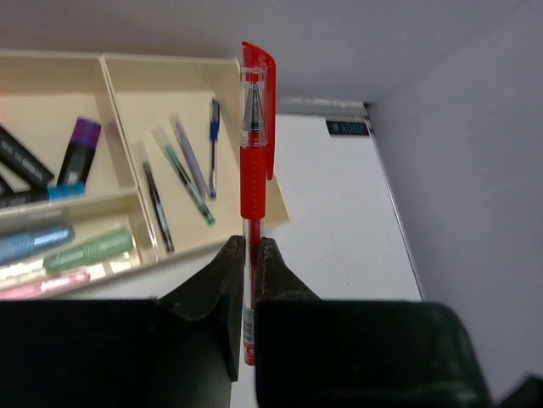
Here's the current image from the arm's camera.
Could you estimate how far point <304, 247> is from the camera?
50.7 cm.

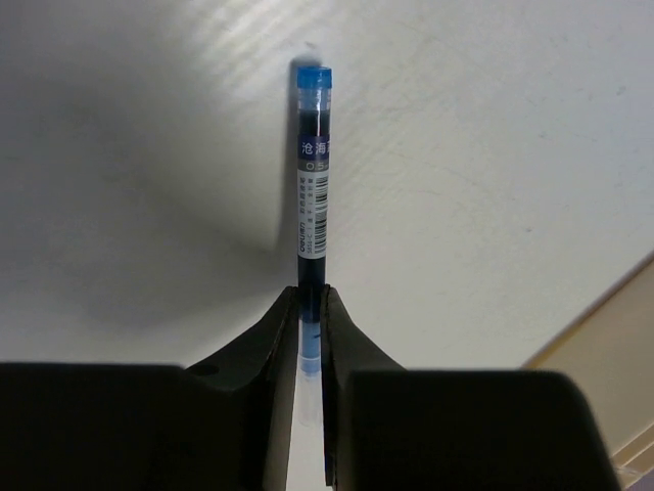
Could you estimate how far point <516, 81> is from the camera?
14.3 cm.

